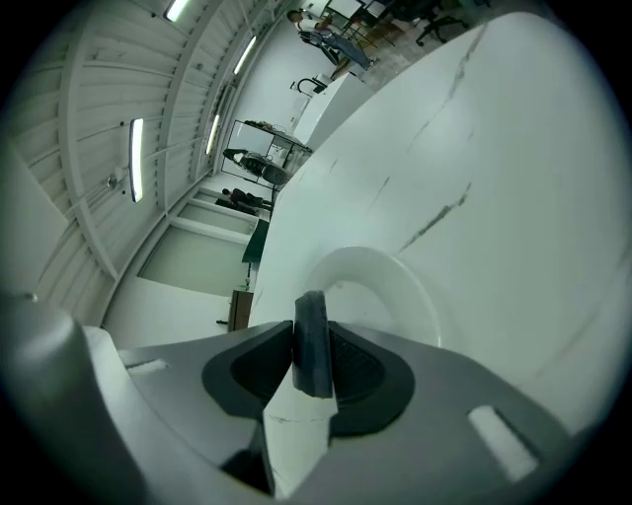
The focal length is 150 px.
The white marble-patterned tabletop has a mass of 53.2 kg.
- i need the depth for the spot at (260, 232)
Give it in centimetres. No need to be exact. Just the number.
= 318
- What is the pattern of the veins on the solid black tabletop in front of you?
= The tabletop isn't black; it's white with grey, marble-like streaks.
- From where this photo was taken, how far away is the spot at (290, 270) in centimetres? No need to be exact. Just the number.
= 27
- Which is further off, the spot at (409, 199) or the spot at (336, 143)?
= spot at (336, 143)
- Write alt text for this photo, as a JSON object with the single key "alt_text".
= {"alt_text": "Fisheye view of a gripper holding a dark object above a white marble-patterned table in a large room with strip lights"}
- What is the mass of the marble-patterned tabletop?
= The marble-patterned tabletop has a mass of 53.2 kg.
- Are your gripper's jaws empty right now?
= No, they're holding something.
